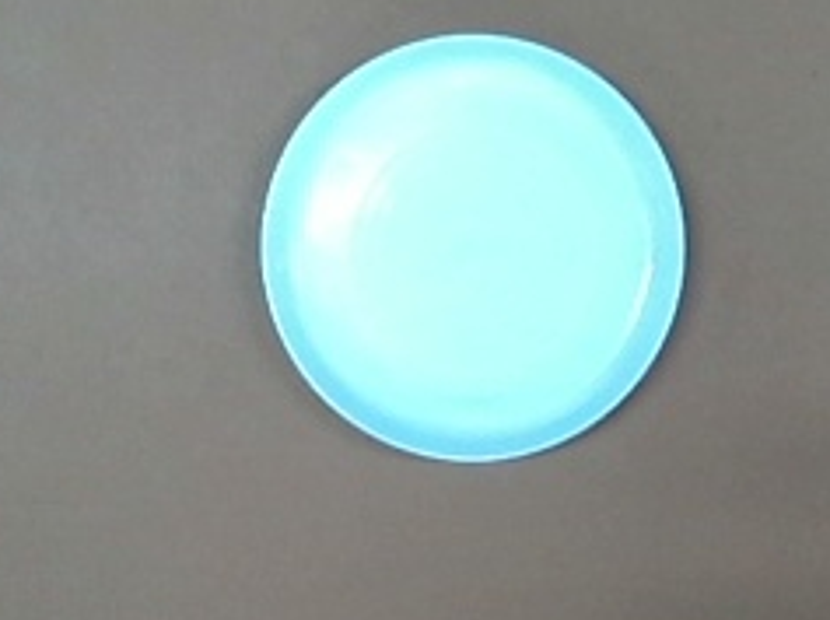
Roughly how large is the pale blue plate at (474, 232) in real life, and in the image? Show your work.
Physical span ≈ 18.6 cm
Edges: (474, 36), (474, 460)
Span in the image = 460 − 36 = 424 px
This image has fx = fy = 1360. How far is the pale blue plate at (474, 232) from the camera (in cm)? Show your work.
Distance from the camera = focal length × physical span / span in the image = 1360 × 18.6 / 424 = 59.7 cm
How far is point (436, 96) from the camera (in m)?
0.596
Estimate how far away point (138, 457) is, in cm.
62.5
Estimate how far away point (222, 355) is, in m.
0.619
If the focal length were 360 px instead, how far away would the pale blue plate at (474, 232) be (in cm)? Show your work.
Distance from the camera = focal length × physical span / span in the image = 360 × 18.6 / 424 = 15.8 cm
